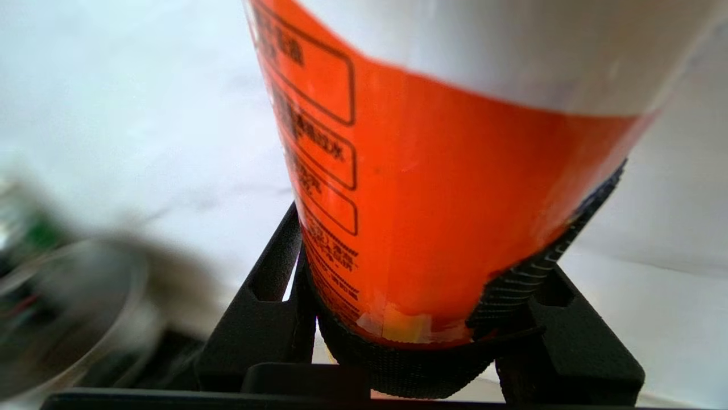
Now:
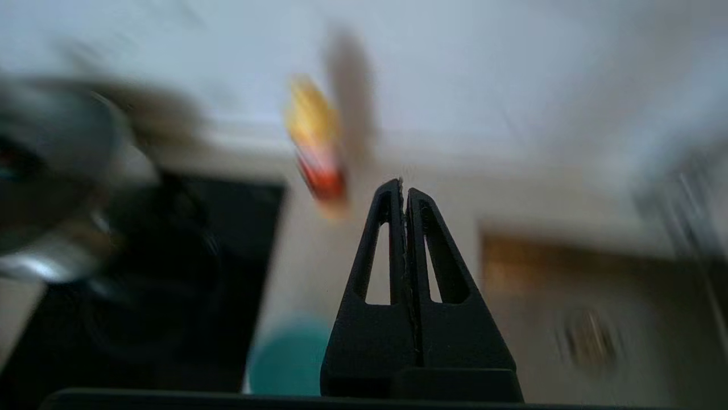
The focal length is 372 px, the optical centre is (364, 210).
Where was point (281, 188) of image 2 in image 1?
hidden
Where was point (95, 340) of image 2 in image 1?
out of view
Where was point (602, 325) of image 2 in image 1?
out of view
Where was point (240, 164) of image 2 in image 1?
hidden
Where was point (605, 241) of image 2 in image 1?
out of view
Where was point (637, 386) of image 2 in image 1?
out of view
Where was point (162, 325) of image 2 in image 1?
out of view
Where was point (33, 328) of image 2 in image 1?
out of view
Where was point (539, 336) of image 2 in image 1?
out of view
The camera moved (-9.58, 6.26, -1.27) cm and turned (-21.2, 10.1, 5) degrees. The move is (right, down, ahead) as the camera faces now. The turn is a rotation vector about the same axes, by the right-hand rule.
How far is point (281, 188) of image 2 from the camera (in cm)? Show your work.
In image 1: hidden, so can't triangulate
Depth: about 53.0 cm
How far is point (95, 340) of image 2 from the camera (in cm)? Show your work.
In image 1: out of view, so can't triangulate
Depth: about 43.9 cm
